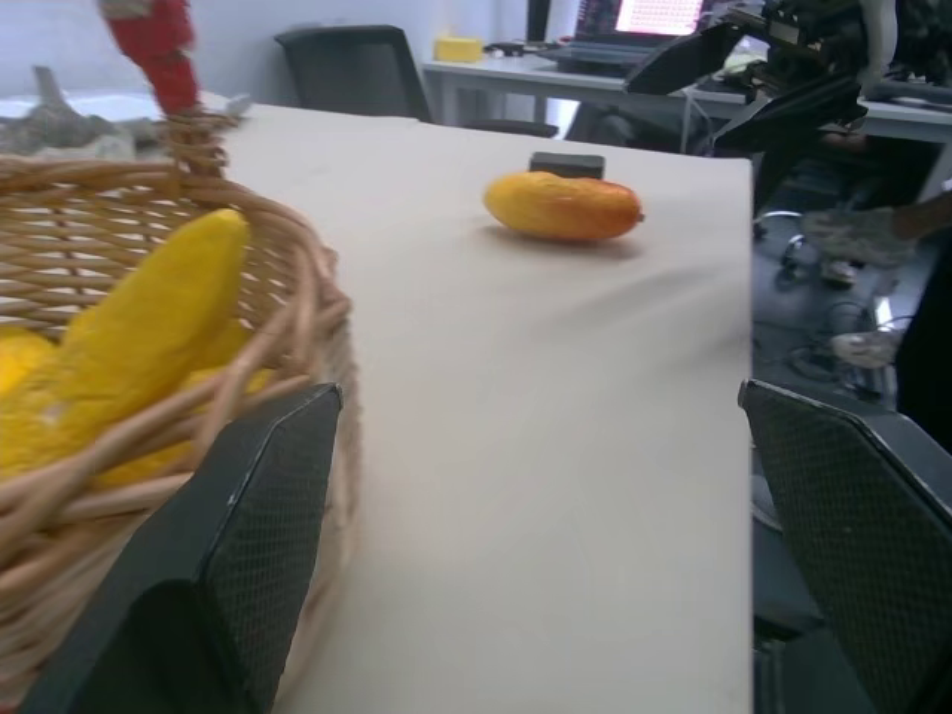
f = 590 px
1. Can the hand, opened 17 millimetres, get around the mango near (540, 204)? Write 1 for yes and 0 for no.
0
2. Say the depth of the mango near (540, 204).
About 413 millimetres
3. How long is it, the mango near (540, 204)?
About 114 millimetres
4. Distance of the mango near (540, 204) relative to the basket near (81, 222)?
About 278 millimetres
